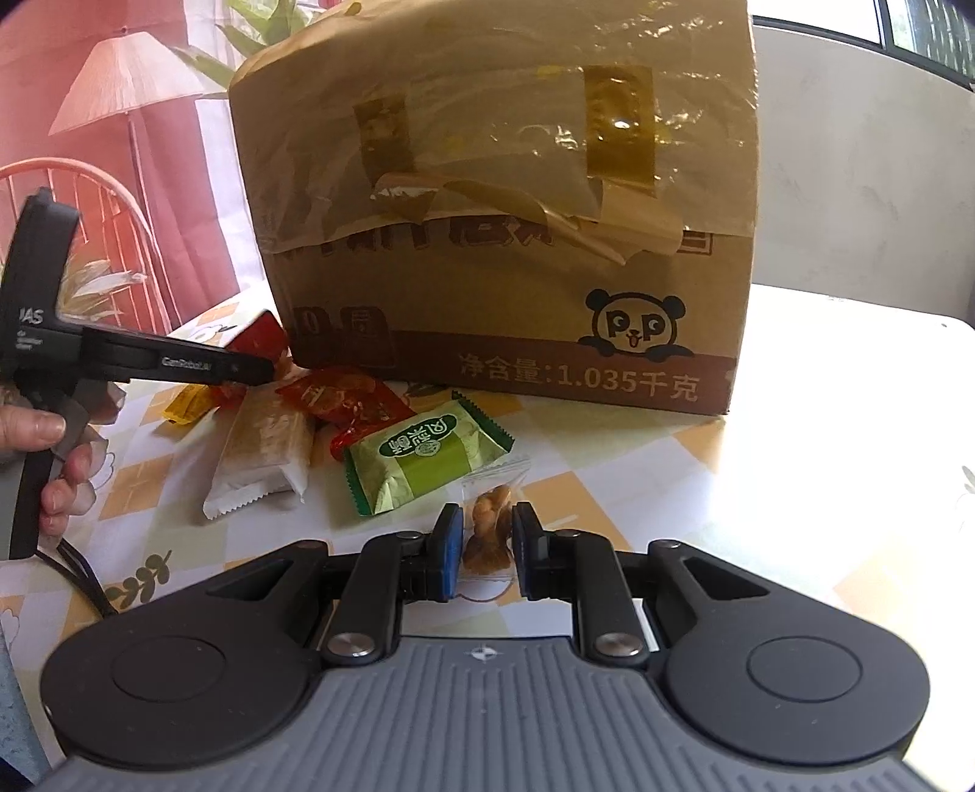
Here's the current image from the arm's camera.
Which is it for the brown cardboard box at <475, 185> to reach the yellow packet at <194, 399>: farther from the camera, or closer to it? farther
Which side of the image should the yellow packet at <194, 399> move toward to become horizontally centred? right
If someone slid the green packet at <401, 463> over to the brown cardboard box at <475, 185>, would it travel up or down in the frame? up
Which way does the yellow packet at <194, 399> have to go in the picture to reach the brown cardboard box at <475, 185>? Up or down? up
Is the brown cardboard box at <475, 185> positioned on the right or on the left of the white packet at <265, 455>, as seen in the image? right
